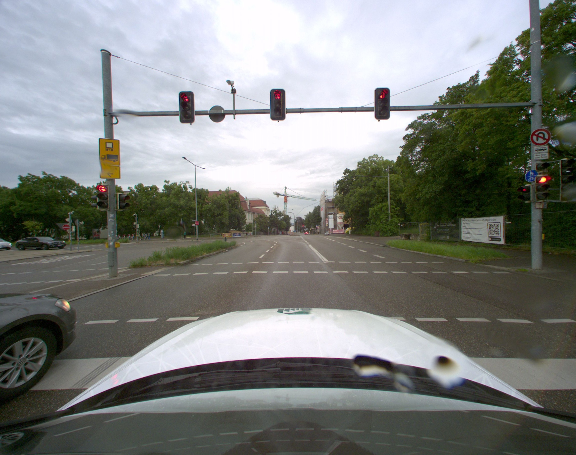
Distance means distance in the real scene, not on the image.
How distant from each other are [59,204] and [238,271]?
182 ft

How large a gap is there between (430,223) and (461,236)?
442cm

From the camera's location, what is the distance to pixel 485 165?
13.5m

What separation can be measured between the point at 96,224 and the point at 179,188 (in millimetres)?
25169

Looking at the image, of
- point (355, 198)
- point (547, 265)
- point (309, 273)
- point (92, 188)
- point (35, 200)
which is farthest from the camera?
point (92, 188)

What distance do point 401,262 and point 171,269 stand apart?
32.3 ft

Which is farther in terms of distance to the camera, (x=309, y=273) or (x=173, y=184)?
(x=173, y=184)

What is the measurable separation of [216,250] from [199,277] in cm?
811

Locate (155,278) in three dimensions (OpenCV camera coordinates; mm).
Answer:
(-4505, 1707, 7098)

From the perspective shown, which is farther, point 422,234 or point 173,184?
point 173,184

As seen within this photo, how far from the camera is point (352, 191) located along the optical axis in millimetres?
41703

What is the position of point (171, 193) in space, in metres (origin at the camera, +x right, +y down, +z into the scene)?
(-27.80, -7.43, 49.53)

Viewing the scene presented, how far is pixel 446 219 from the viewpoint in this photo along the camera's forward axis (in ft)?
57.7

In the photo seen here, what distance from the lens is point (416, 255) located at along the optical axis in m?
11.9

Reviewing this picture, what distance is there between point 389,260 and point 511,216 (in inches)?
516

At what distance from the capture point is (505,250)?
12.1 meters

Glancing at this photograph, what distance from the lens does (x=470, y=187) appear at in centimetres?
1562

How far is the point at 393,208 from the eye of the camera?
116ft

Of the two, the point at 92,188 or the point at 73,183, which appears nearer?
the point at 73,183

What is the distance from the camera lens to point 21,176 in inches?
1609

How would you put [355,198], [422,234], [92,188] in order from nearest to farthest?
[422,234], [355,198], [92,188]

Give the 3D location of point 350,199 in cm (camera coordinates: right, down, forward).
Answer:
(1080, -496, 4009)

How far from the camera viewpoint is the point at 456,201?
16488 millimetres
